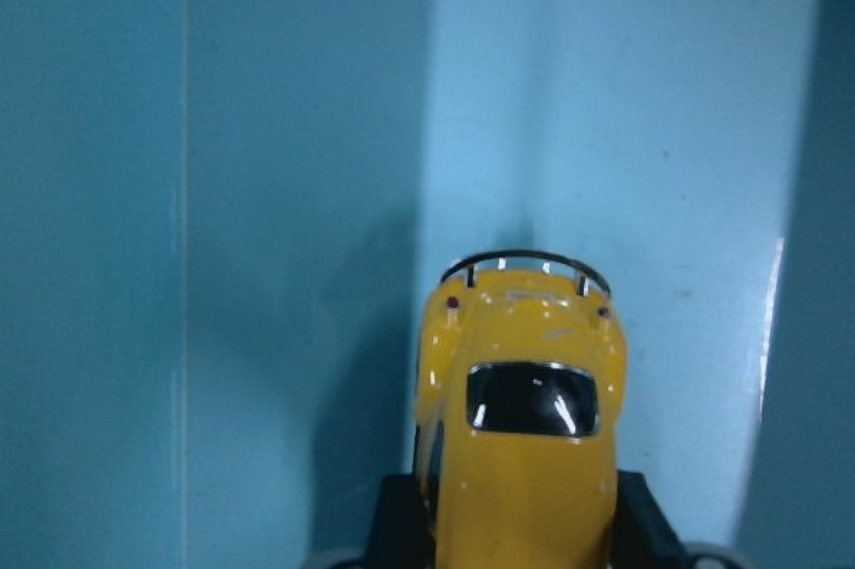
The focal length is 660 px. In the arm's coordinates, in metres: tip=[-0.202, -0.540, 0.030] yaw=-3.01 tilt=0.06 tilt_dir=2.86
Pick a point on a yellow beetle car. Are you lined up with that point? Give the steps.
Yellow beetle car: pixel (521, 357)
Spot straight below the gripper: (512, 516)
Error right in the picture ≈ 0.000 m
Error up in the picture ≈ 0.044 m
Picture right, in the arm's axes = (cos(yaw), sin(yaw)) = (cos(-3.01), sin(-3.01)) = (-0.991, -0.131)
Picture up, in the arm's axes = (-sin(yaw), cos(yaw)) = (0.131, -0.991)
Move = error right × picture right + error up × picture up = 0.000 × (-0.991, -0.131) + 0.044 × (0.131, -0.991) = (0.006, -0.044) m
Target = tip + move = (-0.202, -0.540) + (0.006, -0.044) = (-0.196, -0.584) m
Length of the move = √(0.006² + (-0.044)²) = 0.044 m
Lined up (within 0.02 m)? 0.044 ≥ 0.02, so no
